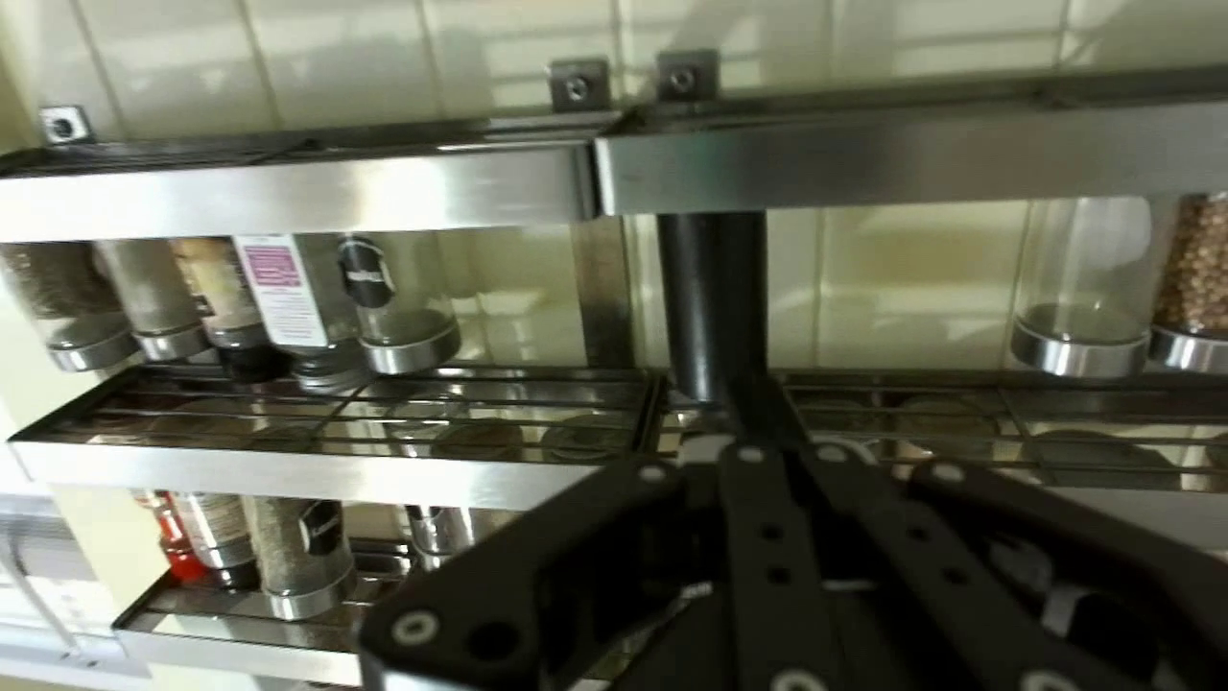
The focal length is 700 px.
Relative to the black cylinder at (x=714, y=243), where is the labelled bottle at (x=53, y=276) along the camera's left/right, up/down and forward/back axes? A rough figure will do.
30cm to the left, 0cm down and 10cm forward
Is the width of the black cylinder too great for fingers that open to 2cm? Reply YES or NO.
YES
